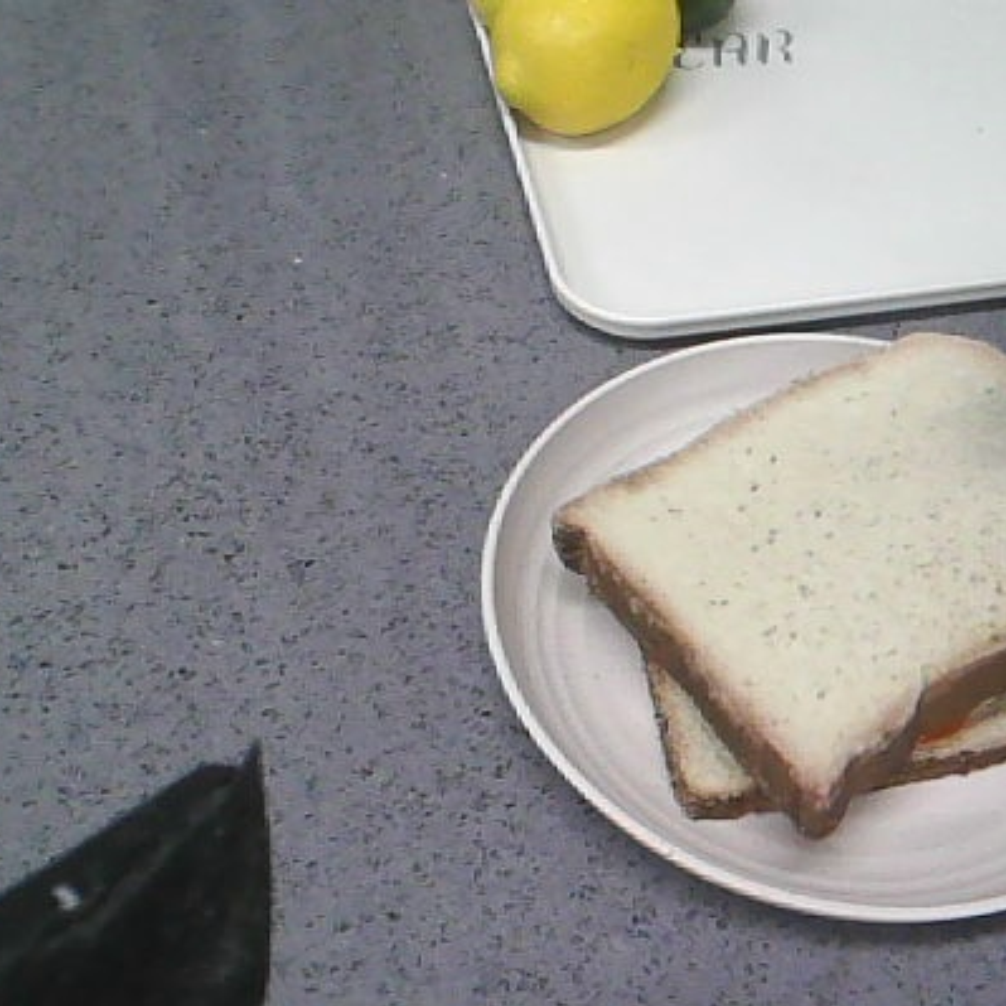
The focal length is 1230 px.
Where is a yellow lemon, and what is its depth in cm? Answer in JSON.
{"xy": [578, 64], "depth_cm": 47.4}
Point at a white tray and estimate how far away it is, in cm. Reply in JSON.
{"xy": [871, 152], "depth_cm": 52.0}
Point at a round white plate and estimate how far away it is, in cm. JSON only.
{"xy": [999, 838], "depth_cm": 30.8}
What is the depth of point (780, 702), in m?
0.281
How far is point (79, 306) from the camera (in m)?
0.424
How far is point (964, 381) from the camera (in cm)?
34.8
